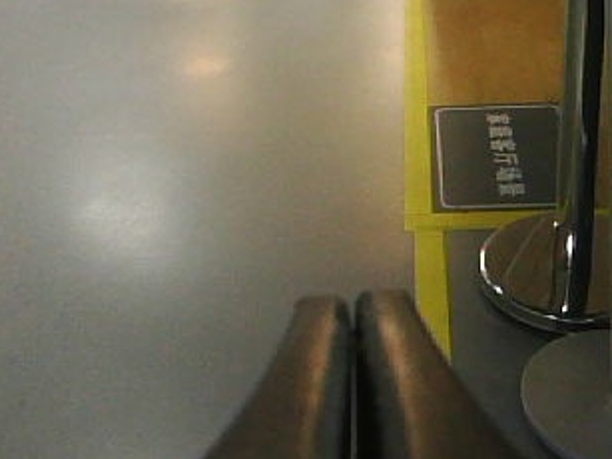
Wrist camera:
Now determine: the spot at column 371, row 160 or the spot at column 180, row 424, which is farther from the camera? The spot at column 371, row 160
Compare the spot at column 367, row 6 with the spot at column 327, row 126: which one is closer to the camera? The spot at column 327, row 126
Depth order question: does the spot at column 453, row 284 come after the spot at column 309, row 412 going away from the camera? (Y/N) Y
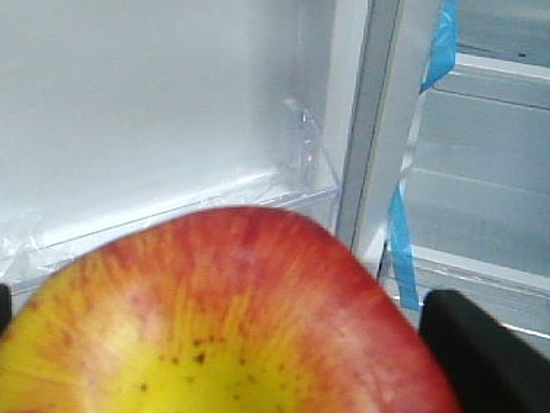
Now determine: the spot at column 22, row 51 or the apple @ column 223, row 372, which is farther from the camera? The spot at column 22, row 51
Compare the spot at column 48, row 244 with the spot at column 512, row 263: which one is closer to the camera? The spot at column 48, row 244
Depth order question: does the spot at column 260, row 22 come after the spot at column 413, row 364 going away from the camera? (Y/N) Y
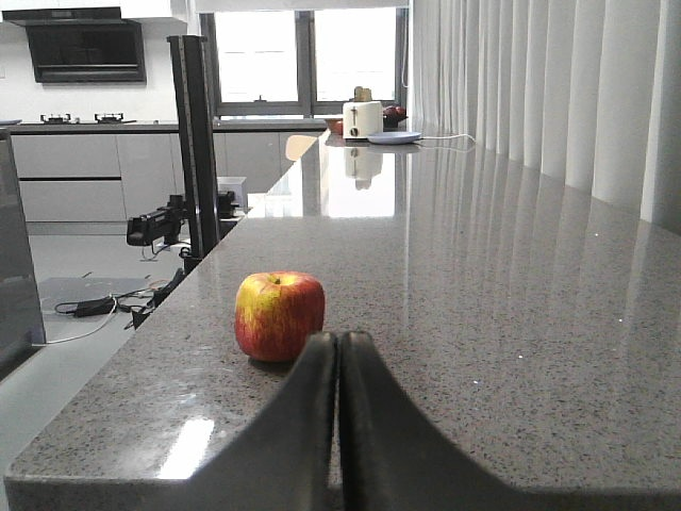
Now determine: the speckled grey stone bench @ column 500, row 319 or the blue plate @ column 395, row 136, which is farther from the camera? The blue plate
Compare the apple @ column 279, row 315 with the white toaster @ column 365, row 118: which one is closer to the camera? The apple
Depth order question: does the spot at column 476, row 265 come after the spot at column 67, row 350 going away from the camera? (Y/N) N
